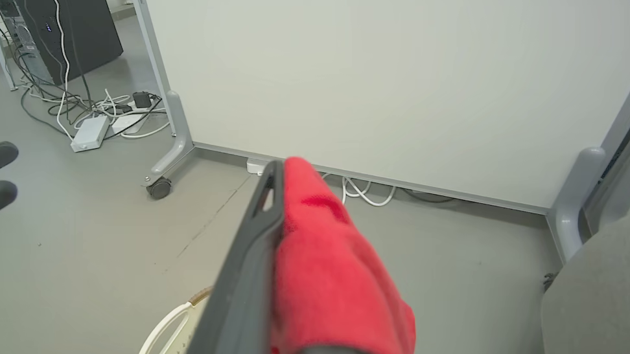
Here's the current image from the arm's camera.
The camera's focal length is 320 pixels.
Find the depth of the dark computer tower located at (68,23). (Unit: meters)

approximately 1.406 m

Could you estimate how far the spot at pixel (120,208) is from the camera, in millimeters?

approximately 828 mm

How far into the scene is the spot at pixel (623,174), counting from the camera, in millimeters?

approximately 609 mm

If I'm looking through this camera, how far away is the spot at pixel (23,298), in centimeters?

approximately 62.2 cm

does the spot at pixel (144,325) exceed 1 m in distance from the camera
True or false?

false

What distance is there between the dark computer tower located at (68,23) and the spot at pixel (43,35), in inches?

approximately 7.2 in

